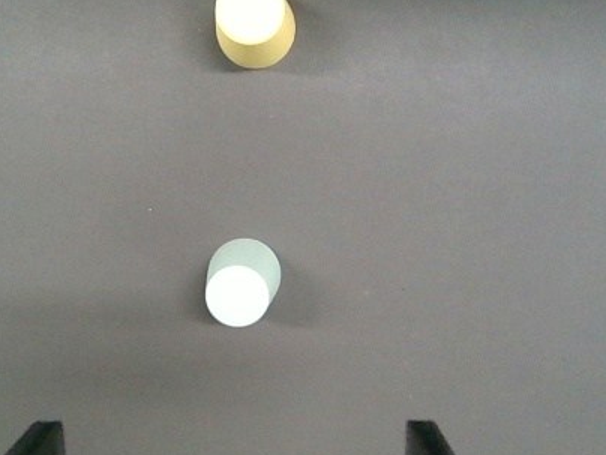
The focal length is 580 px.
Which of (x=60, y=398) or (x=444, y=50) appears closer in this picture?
(x=444, y=50)

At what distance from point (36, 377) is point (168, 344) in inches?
5.94

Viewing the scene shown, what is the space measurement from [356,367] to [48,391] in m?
0.332

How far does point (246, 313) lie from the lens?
19.74 inches

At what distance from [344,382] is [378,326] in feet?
0.230

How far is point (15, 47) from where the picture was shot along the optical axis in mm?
553

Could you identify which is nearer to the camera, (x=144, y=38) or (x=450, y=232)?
(x=144, y=38)

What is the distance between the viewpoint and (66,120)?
0.565 meters

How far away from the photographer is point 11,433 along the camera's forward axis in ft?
2.009

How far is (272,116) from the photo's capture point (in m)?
0.570

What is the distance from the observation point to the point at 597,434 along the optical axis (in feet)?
2.063

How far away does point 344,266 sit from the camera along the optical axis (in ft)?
1.951

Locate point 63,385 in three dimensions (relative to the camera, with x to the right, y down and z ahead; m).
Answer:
(-0.259, 0.170, 0.606)

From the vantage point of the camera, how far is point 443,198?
0.587 metres

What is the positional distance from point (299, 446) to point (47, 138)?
0.416 m

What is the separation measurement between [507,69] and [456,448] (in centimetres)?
39.2

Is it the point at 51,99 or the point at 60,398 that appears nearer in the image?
the point at 51,99

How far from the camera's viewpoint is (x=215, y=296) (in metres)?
0.497

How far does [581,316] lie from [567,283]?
0.038m

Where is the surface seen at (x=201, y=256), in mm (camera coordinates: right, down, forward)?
(-104, 29, 589)

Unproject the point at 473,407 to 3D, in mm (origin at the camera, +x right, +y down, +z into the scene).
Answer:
(178, 190, 621)
